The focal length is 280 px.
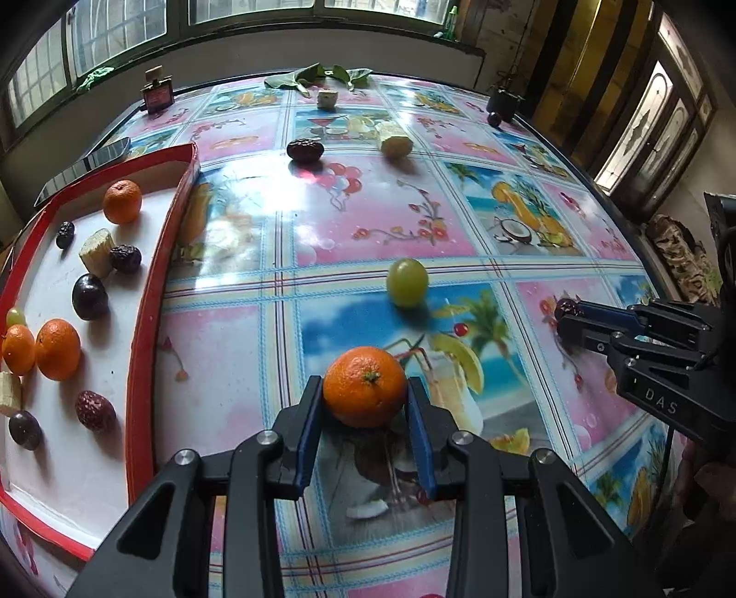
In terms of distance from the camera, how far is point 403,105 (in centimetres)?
33.7

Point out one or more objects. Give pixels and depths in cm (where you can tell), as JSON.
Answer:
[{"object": "loose green grape", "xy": [406, 282], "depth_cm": 14.3}, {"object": "dark plum", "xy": [495, 118], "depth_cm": 34.6}, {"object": "perfume bottle", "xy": [158, 91]}, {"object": "tangerine", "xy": [365, 385], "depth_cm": 10.1}, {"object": "phone", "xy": [83, 168]}, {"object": "red-rimmed tray", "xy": [145, 295], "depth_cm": 10.7}]

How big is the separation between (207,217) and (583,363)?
28.7 cm

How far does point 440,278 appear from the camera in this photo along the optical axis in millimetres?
170

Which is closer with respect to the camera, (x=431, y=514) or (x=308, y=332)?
(x=431, y=514)

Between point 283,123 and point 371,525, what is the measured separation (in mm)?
361

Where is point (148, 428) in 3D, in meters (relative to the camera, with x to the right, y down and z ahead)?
(-0.099, 0.054, 0.093)

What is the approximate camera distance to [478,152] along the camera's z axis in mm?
281

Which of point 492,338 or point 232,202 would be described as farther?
point 232,202

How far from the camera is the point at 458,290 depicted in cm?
16.8

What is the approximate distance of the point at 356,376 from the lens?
103mm

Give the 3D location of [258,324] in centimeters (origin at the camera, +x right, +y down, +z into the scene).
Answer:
(-5.5, 0.7, 13.9)

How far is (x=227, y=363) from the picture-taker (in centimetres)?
12.6

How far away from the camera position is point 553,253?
0.676ft

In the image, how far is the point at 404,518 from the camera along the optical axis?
0.098m

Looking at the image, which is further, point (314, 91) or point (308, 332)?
point (314, 91)

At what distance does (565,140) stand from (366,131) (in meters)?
1.337

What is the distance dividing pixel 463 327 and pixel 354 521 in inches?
4.59
